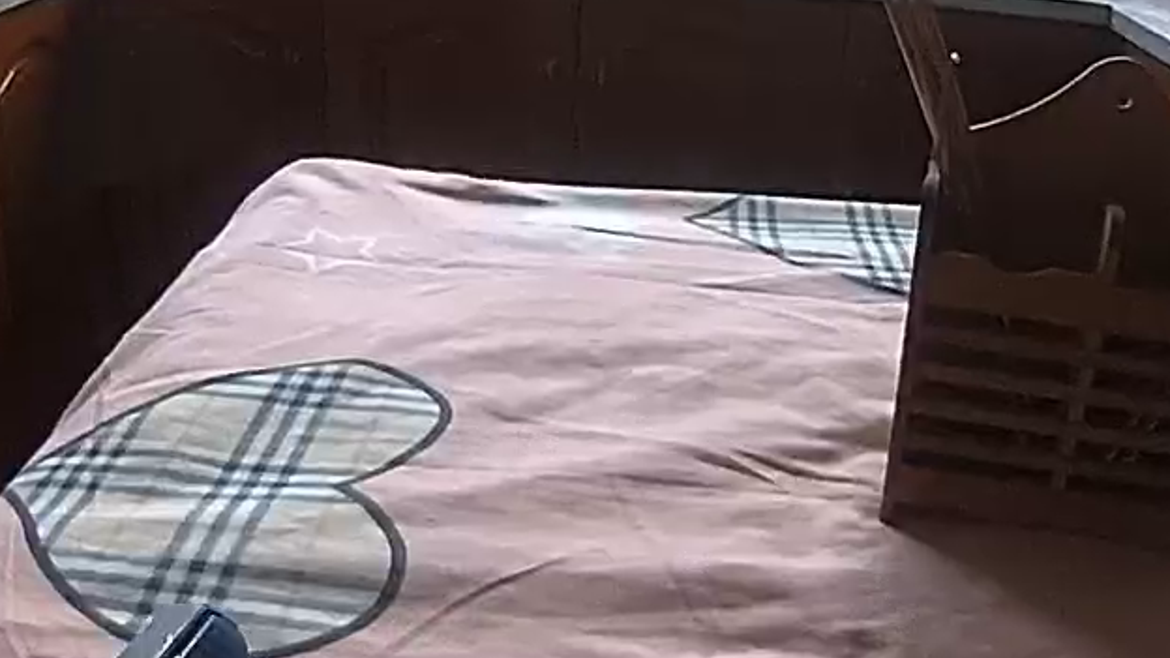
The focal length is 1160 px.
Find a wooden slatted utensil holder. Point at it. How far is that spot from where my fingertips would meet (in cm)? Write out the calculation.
Where the fingertips would meet: pixel (710, 577), depth ≈ 13.1 cm
Wooden slatted utensil holder: pixel (1097, 402), depth ≈ 42.1 cm
Forward = object depth − fingertip depth = 42.1 − 13.1 = 29.0 cm
Right of the fingertips ≈ 14.6 cm
Down from the fingertips ≈ 1.3 cm
Total distance = √(forward² + right² + down²) = √(29.0² + 14.6² + 1.3²) = 32.5 cm
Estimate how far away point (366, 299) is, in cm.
59.7
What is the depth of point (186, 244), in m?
1.600
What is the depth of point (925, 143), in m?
1.566
